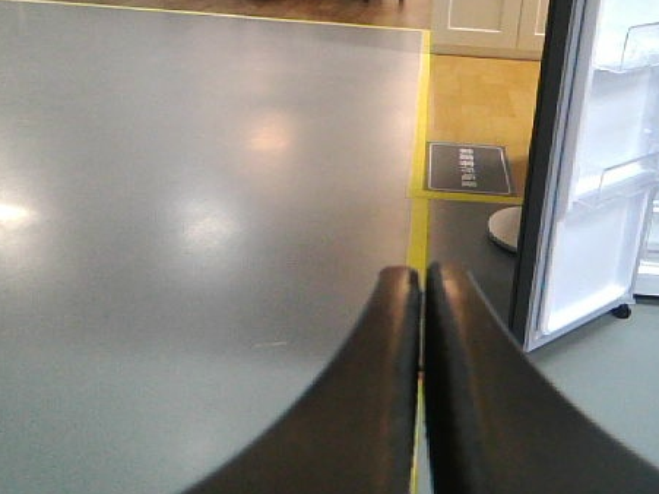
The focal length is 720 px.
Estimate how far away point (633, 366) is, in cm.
156.4
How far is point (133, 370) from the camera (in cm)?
145.9
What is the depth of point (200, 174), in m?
2.33
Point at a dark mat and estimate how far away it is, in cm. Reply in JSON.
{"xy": [468, 171], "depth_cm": 248.2}
